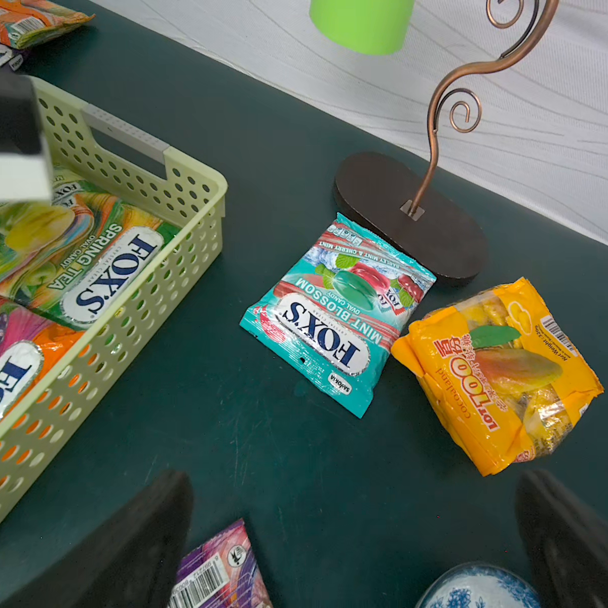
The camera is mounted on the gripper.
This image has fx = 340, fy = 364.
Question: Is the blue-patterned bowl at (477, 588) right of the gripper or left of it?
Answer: right

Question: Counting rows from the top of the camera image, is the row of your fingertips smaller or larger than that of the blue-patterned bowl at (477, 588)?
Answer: smaller

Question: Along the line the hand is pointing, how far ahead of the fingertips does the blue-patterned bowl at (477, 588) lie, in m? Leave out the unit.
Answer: 0.065

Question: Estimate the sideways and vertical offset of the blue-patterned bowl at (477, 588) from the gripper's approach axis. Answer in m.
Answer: right 0.087 and down 0.188

